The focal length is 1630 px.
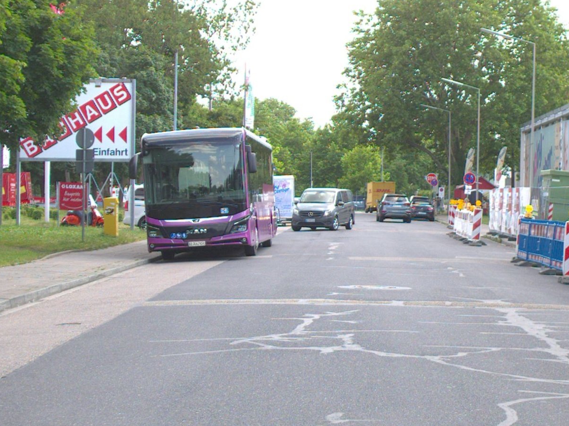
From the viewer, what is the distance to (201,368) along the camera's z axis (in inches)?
557

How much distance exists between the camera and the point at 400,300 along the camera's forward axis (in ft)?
75.0

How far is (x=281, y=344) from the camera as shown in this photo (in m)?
16.2

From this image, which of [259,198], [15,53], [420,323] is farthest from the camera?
[259,198]

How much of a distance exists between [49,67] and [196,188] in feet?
16.1

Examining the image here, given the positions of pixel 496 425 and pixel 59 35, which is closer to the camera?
pixel 496 425

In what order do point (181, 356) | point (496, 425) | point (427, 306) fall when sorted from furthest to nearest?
point (427, 306)
point (181, 356)
point (496, 425)

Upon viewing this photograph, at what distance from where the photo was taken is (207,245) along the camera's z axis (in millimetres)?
40159

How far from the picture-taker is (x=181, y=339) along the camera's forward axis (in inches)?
665

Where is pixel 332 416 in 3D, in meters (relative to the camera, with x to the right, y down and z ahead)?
(0.33, 1.39, 11.17)

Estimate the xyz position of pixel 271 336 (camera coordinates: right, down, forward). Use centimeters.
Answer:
(-14, 130, 1724)

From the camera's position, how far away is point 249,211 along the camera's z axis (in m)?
39.2

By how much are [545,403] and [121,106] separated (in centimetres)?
4727

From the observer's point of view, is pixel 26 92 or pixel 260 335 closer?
pixel 260 335

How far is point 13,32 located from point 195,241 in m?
7.56

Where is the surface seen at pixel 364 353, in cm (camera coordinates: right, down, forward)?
(76, 133, 1543)

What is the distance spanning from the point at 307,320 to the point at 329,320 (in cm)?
26

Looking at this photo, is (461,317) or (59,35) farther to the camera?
(59,35)

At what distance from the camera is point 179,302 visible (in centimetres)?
2262

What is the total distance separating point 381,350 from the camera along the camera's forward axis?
1577 centimetres

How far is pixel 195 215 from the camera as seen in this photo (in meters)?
39.1

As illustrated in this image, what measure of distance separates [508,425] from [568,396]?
6.82ft

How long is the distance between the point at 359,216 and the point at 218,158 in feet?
99.9
